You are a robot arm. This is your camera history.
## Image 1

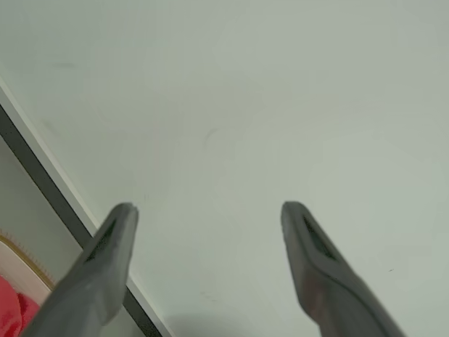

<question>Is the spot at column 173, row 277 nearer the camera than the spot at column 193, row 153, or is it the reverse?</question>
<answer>the spot at column 193, row 153</answer>
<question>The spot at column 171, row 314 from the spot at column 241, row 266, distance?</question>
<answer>around 233 millimetres</answer>
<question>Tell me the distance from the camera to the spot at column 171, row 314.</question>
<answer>around 838 millimetres</answer>
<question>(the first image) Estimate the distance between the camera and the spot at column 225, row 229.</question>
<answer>around 718 millimetres</answer>
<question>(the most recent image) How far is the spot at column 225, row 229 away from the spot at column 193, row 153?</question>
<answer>around 177 millimetres</answer>
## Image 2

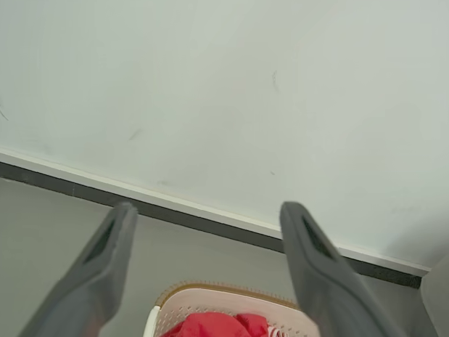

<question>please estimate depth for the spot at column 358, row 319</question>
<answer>around 69 millimetres</answer>
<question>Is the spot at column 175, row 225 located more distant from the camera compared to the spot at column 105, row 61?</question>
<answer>yes</answer>
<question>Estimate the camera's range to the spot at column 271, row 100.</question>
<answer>around 629 millimetres</answer>
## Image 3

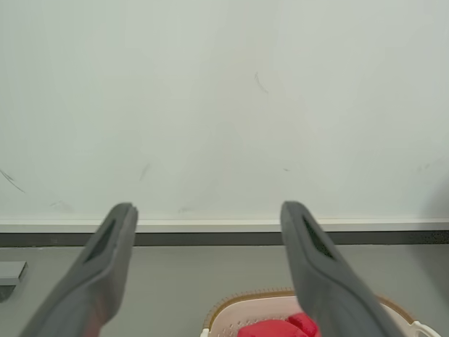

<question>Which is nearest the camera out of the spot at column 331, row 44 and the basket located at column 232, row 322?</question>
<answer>the basket located at column 232, row 322</answer>
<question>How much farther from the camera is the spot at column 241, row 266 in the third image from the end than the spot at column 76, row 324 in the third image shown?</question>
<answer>689 millimetres</answer>
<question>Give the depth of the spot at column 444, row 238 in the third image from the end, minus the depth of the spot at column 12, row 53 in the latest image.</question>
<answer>140 millimetres</answer>
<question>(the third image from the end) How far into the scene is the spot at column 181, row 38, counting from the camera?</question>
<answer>around 562 millimetres</answer>
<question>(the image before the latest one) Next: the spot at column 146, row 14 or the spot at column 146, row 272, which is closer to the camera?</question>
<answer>the spot at column 146, row 14</answer>
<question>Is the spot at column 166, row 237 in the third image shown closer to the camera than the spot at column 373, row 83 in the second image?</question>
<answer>no</answer>
